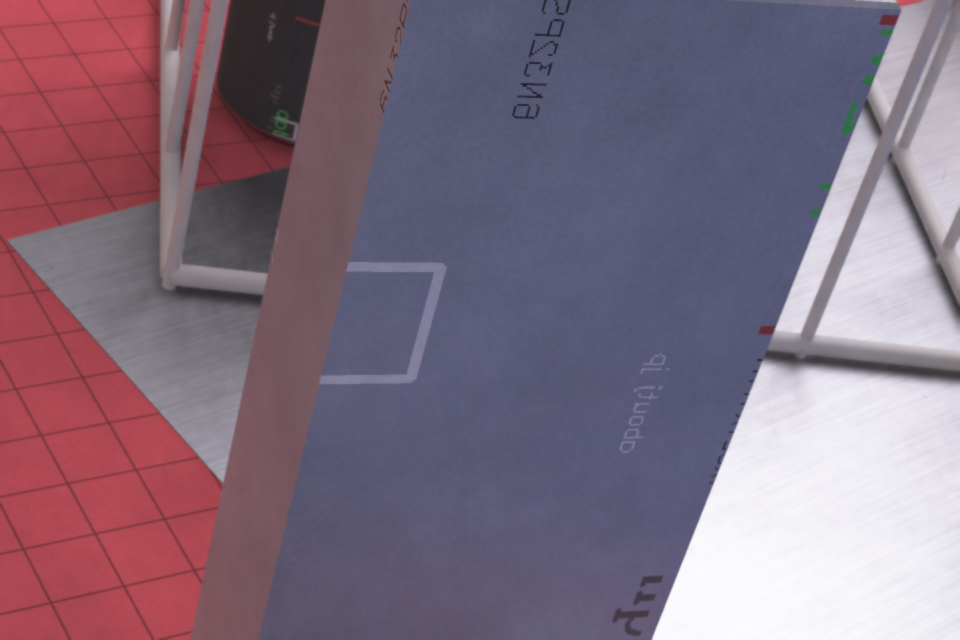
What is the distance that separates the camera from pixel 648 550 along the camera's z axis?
0.42m

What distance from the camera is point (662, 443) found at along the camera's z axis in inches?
15.66

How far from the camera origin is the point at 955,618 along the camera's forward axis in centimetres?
51.3

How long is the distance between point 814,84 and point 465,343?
0.07m

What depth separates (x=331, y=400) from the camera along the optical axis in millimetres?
368

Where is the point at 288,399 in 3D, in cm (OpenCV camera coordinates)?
(-3.3, 1.4, 38.2)

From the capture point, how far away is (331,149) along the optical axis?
0.36 m

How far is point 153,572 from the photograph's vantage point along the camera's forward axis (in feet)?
1.53

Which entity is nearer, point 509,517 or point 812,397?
point 509,517

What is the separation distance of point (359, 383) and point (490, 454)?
0.106 ft

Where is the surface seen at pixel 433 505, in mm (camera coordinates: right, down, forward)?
(-8, 33, 392)

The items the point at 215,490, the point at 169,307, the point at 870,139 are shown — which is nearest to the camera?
the point at 215,490

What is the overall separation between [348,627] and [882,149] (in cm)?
20.6

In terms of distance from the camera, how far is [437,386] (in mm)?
373

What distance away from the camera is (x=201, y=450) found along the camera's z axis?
499mm

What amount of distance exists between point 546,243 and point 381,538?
0.07 metres

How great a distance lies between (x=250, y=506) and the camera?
0.41 m

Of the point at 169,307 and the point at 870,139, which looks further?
the point at 870,139

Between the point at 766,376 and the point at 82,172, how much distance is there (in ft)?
0.61

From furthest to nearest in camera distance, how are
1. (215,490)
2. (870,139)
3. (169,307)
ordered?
(870,139), (169,307), (215,490)

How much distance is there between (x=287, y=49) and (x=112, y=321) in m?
0.10

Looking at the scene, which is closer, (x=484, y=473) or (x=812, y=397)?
(x=484, y=473)

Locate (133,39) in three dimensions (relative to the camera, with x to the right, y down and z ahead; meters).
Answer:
(-0.099, -0.080, 0.627)
